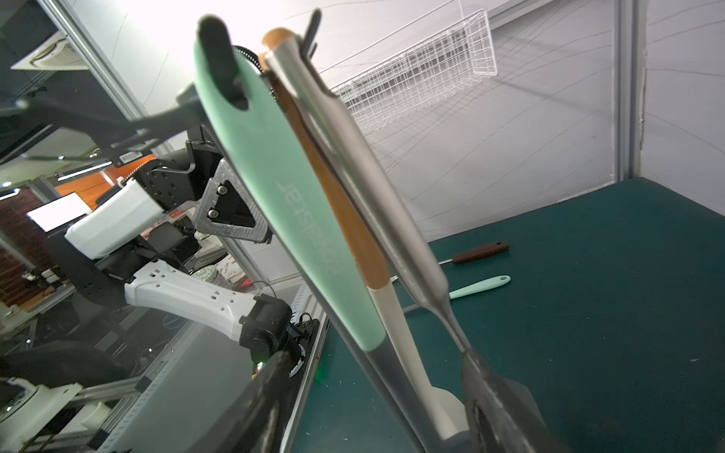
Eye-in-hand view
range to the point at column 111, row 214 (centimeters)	35
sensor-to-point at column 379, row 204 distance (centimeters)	10
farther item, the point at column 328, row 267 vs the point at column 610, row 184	point at column 610, row 184
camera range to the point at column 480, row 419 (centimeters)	8
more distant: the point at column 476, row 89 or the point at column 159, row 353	point at column 159, row 353
